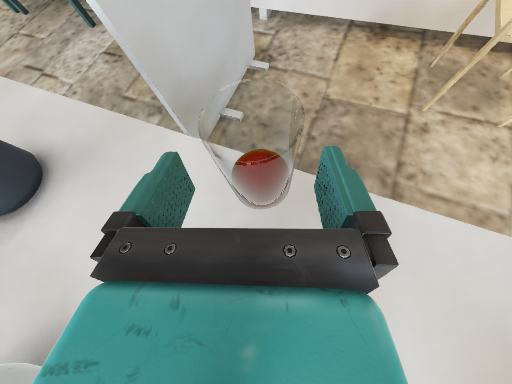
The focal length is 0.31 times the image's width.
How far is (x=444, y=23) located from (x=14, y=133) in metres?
2.17

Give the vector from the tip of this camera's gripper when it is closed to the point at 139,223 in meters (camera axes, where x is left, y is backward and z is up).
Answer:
(0.054, 0.041, -0.032)

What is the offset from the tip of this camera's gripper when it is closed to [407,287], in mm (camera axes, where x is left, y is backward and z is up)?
(-171, -68, -121)

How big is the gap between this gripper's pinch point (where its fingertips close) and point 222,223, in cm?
13.2

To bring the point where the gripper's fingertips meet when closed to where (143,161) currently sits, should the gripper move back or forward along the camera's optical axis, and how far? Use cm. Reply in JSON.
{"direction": "forward", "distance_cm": 15.7}

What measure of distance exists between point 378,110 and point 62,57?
2832 mm

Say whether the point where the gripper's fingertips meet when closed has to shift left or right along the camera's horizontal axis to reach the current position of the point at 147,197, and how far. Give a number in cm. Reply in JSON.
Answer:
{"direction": "left", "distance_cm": 5.3}

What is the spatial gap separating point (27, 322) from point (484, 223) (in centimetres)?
159.8

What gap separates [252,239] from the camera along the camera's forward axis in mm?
66

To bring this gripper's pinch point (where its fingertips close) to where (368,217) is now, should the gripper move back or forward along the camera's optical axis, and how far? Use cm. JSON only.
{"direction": "back", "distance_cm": 5.7}

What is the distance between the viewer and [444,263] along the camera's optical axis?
0.663ft

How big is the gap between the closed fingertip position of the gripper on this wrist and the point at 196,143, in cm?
19.4

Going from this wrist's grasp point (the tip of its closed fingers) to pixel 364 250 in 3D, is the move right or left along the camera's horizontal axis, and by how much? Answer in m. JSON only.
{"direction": "right", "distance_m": 0.040}

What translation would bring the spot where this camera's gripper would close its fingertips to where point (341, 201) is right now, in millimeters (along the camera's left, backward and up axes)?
(-44, 47, -20)

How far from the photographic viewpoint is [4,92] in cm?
38.0

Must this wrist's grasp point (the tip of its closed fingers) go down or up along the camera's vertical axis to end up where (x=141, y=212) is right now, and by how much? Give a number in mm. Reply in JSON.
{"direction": "down", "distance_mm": 26}

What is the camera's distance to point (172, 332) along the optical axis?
0.159 feet

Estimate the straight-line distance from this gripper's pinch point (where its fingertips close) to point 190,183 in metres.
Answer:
0.05

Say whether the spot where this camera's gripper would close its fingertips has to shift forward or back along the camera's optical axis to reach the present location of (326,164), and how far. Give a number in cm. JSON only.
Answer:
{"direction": "back", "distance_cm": 2.5}

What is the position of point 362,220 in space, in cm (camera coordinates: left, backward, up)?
(-4.3, -7.3, -1.2)
